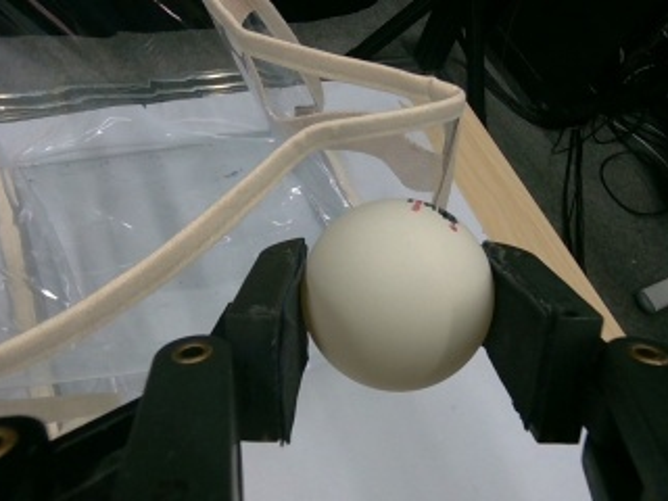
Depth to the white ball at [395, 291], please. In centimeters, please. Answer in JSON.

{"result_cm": 7.9}

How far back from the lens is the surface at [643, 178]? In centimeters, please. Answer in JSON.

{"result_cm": 144.9}

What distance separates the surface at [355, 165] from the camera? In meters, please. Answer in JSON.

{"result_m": 0.411}

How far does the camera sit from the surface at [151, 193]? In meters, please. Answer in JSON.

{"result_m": 0.354}

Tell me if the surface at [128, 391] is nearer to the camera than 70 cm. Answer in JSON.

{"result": true}

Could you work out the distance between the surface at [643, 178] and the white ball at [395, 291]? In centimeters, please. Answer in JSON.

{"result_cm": 172.6}

